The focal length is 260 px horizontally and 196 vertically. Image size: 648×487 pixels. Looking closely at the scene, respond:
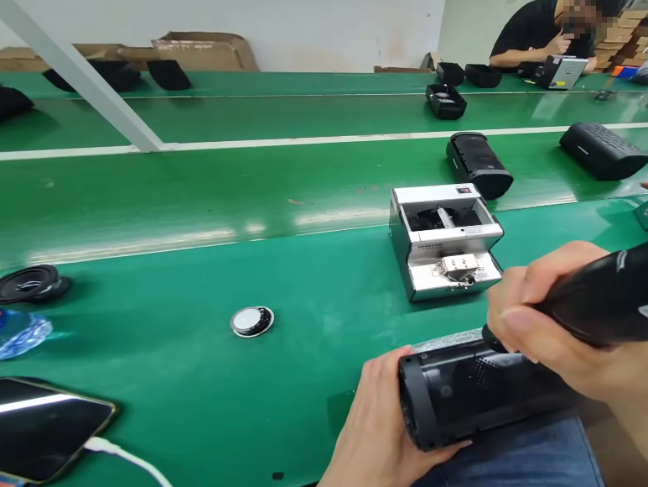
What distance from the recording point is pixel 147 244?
0.58m

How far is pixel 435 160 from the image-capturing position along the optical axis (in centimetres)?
63.6

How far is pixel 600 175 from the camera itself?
1.584 ft

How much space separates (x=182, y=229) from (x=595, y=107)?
215.4cm

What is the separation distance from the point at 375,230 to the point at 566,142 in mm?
689

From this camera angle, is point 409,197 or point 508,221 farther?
point 508,221

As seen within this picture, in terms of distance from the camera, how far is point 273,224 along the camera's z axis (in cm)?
55.3

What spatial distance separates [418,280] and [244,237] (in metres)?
0.34

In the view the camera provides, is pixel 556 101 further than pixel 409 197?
Yes

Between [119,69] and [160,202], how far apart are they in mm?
957

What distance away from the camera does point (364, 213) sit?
525 millimetres

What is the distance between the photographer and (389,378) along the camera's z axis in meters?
0.29

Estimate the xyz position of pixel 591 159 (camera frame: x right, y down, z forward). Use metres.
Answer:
(0.671, -0.281, 0.483)

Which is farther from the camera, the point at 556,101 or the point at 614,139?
the point at 556,101

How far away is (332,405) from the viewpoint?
0.35 m

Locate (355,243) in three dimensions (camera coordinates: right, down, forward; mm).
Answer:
(57, 0, 481)

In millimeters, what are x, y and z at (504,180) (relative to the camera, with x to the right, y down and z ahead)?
(361, -169, 447)

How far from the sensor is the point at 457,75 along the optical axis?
1.02m

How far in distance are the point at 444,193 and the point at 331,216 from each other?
249 mm

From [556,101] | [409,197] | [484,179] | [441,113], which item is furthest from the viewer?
[556,101]

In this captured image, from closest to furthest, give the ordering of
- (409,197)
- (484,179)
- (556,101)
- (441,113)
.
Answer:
(409,197) → (484,179) → (441,113) → (556,101)

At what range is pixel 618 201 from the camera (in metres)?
0.43

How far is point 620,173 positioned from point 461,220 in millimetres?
543
